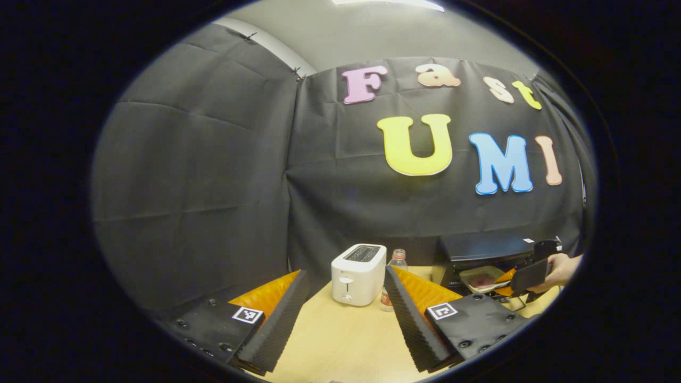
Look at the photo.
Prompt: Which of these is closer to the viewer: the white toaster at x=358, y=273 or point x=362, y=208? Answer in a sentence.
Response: The nearer to the camera, of the white toaster at x=358, y=273 and point x=362, y=208, is the white toaster at x=358, y=273.

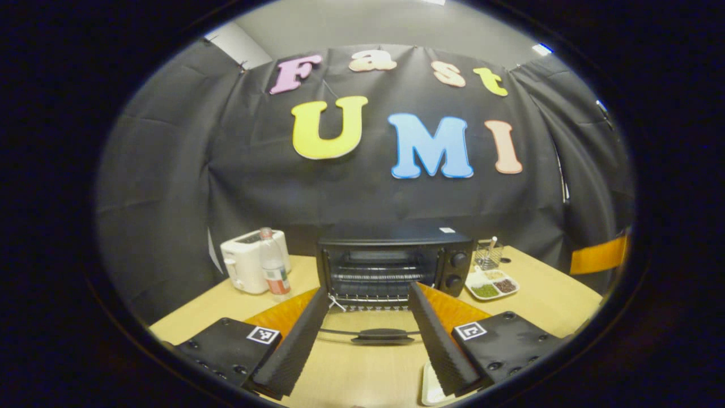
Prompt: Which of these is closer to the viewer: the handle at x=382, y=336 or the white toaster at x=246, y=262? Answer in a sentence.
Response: The nearer to the camera, of the handle at x=382, y=336 and the white toaster at x=246, y=262, is the handle.

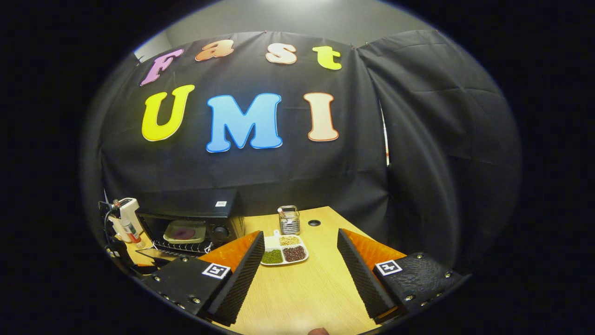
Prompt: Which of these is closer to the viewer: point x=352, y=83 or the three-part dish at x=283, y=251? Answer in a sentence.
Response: The nearer to the camera, of point x=352, y=83 and the three-part dish at x=283, y=251, is the three-part dish at x=283, y=251.

